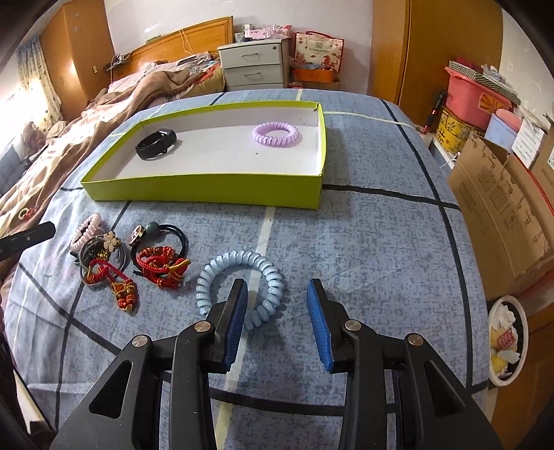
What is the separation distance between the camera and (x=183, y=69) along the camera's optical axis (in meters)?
1.017

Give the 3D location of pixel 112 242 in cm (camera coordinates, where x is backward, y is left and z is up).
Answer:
(-13.9, 13.6, -0.9)

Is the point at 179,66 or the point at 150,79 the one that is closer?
the point at 150,79

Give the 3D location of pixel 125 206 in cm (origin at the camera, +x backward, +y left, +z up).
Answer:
(-18.5, 16.0, 2.8)

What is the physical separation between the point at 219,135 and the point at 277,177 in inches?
5.96

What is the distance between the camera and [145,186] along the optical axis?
0.531ft

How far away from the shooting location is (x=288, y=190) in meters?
0.147

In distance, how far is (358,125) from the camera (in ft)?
0.792

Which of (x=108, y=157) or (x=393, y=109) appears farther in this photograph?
(x=393, y=109)

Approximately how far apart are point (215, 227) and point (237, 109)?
0.175 meters

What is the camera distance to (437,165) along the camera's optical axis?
0.191 m

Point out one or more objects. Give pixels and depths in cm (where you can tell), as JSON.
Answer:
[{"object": "pink coil tie", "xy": [85, 228]}, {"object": "light blue coil tie", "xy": [222, 263]}, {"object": "purple coil hair tie", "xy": [275, 134]}, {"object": "black fitness band", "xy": [156, 144]}, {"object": "yellow-green box", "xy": [208, 191], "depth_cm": 15.9}]

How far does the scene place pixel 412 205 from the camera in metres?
0.157

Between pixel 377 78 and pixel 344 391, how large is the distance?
1498 millimetres

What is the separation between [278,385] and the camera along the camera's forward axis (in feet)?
0.303

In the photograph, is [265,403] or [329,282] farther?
[329,282]

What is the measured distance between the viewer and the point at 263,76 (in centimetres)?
106.9
